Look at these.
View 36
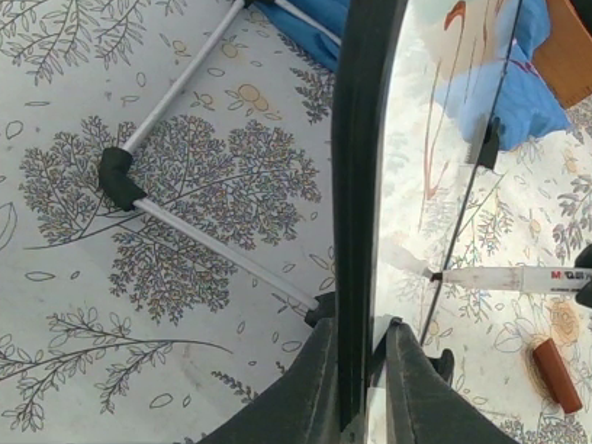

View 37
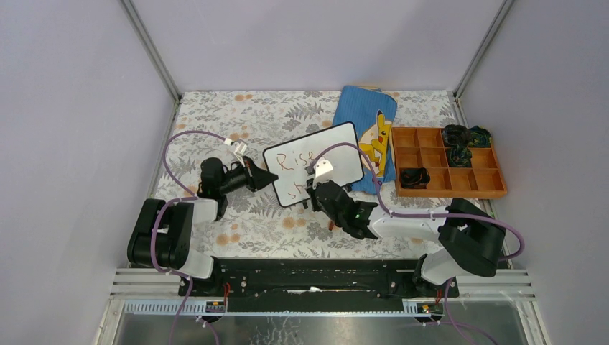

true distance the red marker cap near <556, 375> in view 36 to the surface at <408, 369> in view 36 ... 261 millimeters
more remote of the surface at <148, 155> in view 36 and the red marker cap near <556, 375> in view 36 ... the red marker cap near <556, 375> in view 36
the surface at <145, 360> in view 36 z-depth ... 228 millimeters
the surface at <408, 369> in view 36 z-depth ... 105 millimeters
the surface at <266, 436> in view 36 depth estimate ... 79 millimeters
